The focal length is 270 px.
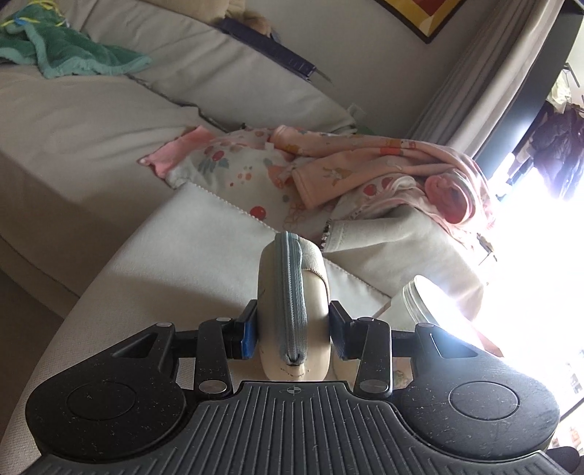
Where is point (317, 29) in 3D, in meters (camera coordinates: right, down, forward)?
(0.095, -0.830, 0.835)

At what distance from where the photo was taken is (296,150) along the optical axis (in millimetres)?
508

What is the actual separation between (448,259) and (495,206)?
202mm

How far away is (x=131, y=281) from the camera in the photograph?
16.1 centimetres

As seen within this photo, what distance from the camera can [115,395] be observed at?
0.163 ft

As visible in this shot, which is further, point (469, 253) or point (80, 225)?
point (469, 253)

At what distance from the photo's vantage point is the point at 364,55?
0.892 meters

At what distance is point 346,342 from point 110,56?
2.964ft

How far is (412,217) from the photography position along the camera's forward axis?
0.326m

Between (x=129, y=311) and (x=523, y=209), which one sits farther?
(x=523, y=209)

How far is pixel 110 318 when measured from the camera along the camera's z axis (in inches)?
5.20

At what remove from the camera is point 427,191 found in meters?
0.369

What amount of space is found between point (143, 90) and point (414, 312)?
2.779 feet

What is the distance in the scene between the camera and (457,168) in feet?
1.288

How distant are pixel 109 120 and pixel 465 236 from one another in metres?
0.681

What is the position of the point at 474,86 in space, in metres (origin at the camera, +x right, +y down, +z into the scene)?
(0.577, -0.493, 0.620)

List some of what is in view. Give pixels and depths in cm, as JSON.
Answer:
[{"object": "round pouch", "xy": [293, 307], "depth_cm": 11.4}]
